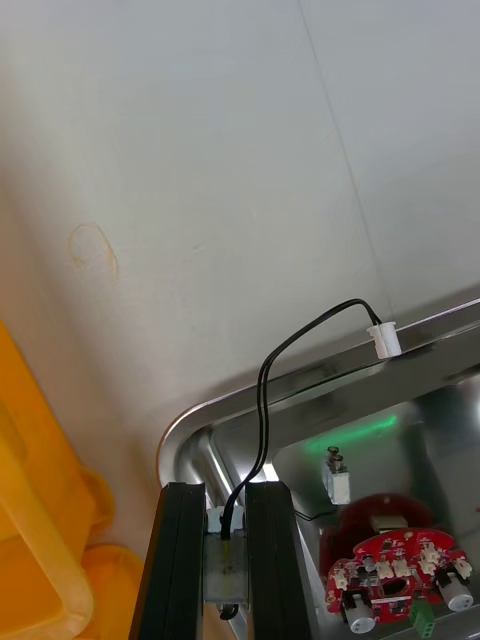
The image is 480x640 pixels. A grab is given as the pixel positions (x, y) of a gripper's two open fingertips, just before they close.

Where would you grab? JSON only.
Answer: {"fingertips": [[308, 479], [361, 472]]}

